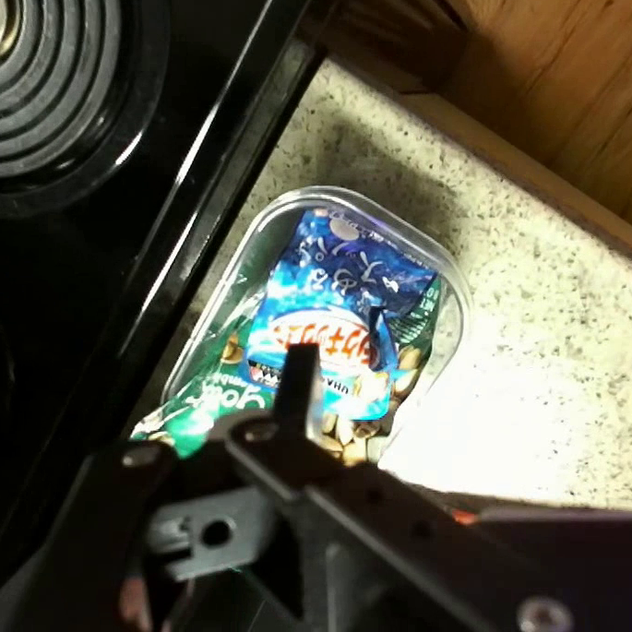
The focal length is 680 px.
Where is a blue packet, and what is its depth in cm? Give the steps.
Location: (347, 282)
Edge pixels: (266, 287), (390, 333)
Size in the image = sqrt((390 - 266)^2 + (333 - 287)^2) = 132 px
Physical size ≈ 6.9 cm
Distance = focal length * physical size / size in the image = 680 * 6.9 / 132 = 35.5 cm
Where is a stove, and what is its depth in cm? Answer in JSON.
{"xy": [40, 109], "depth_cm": 37.0}
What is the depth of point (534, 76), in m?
1.165
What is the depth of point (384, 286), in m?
0.363
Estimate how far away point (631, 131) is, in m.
1.161
